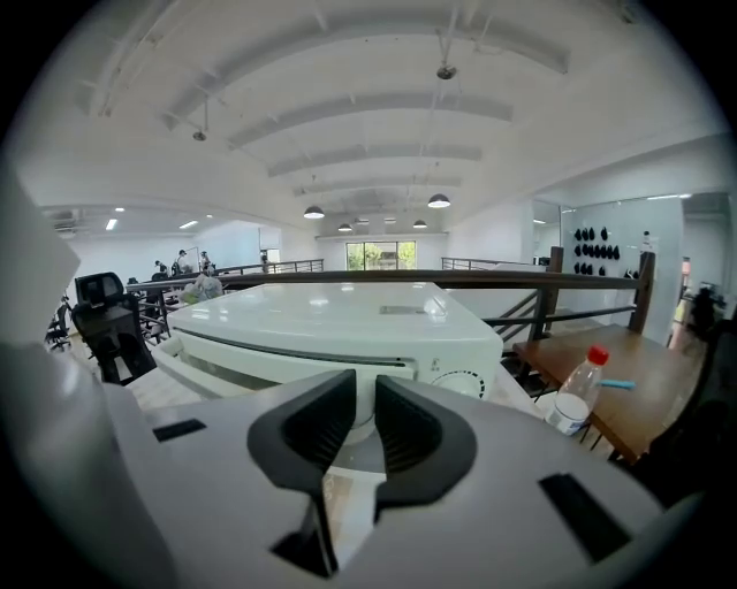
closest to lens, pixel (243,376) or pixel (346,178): Pixel (243,376).
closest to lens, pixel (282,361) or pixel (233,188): Pixel (282,361).
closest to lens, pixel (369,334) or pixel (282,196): Pixel (369,334).
